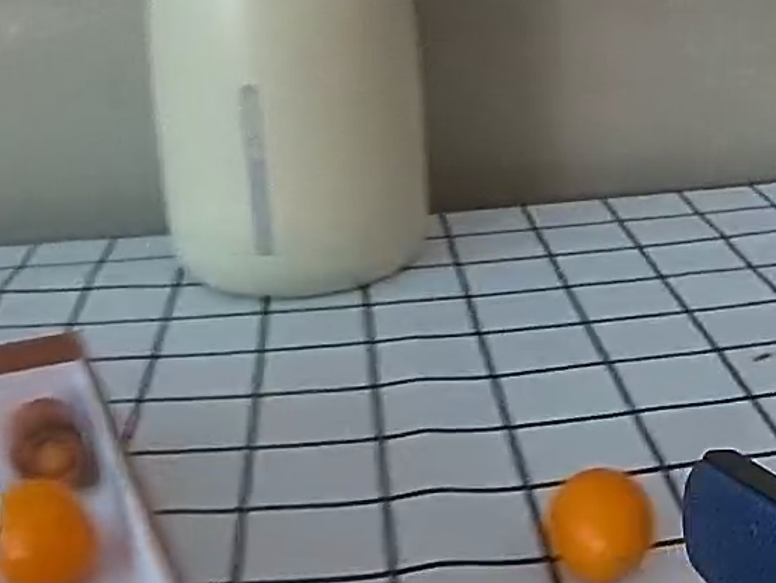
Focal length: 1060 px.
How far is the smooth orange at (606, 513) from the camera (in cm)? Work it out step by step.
Real size ≈ 3.2 cm
Edges: (569, 570), (630, 477)
Size in pixels = sqrt((630 - 569)^2 + (570 - 477)^2) = 111 px
Depth = focal length * real size / size in pixels = 1060 * 3.2 / 111 = 30.6 cm
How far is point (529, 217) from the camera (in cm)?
59.0
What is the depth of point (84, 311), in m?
0.514
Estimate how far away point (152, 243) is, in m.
0.595
